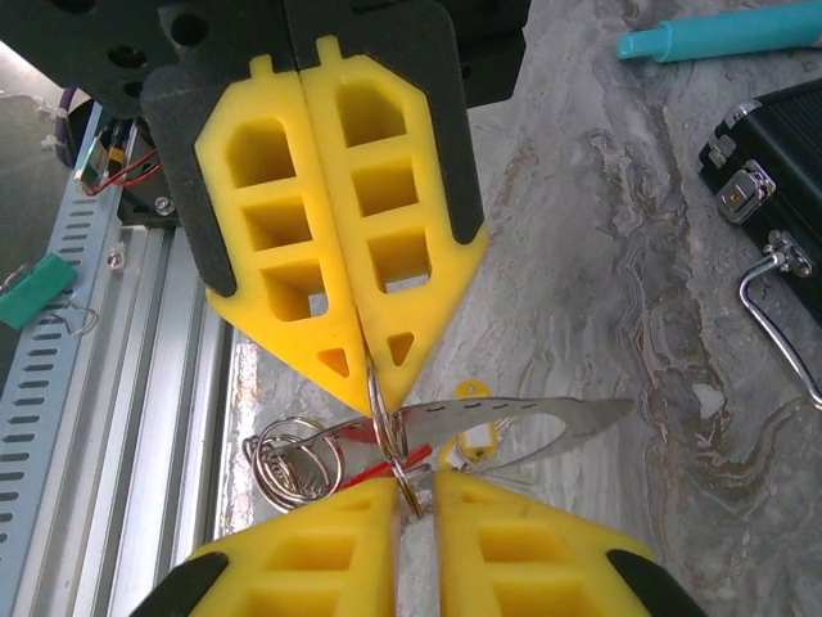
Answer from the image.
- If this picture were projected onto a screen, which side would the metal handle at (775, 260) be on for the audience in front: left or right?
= right
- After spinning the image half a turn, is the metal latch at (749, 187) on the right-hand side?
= no
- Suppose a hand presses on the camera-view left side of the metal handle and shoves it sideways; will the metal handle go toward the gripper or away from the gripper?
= away from the gripper
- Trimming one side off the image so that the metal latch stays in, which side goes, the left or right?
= left
